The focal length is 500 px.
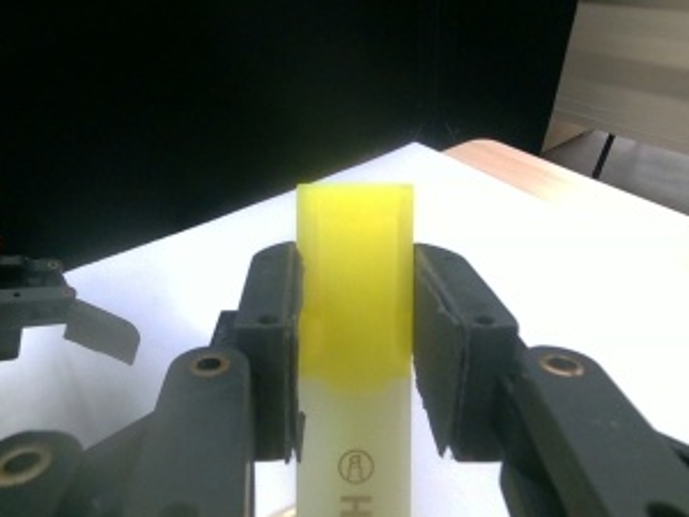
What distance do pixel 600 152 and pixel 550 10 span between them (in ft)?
3.023

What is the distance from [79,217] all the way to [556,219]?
2.206 ft

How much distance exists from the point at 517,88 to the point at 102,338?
1164mm

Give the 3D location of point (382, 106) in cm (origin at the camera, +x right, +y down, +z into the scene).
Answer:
(7.4, -30.3, 100.2)

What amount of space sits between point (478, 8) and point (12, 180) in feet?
3.073

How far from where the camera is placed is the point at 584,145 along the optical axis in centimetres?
193.5

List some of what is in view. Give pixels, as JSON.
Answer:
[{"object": "yellow-capped cream stick", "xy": [357, 325]}]

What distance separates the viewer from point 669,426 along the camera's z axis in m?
0.264

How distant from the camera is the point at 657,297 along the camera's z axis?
33.9 cm

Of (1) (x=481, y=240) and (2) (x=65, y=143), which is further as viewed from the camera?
(2) (x=65, y=143)

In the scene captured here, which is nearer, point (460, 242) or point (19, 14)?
point (460, 242)

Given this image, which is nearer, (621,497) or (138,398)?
(621,497)

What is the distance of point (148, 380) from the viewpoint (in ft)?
1.026

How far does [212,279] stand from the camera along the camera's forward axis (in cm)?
39.3

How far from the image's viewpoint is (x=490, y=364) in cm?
7.2

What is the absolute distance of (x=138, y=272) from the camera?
1.344ft

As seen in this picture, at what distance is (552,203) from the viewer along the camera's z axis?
1.569 ft

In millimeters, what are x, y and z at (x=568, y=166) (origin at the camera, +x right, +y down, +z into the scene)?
(793, -328, 1830)
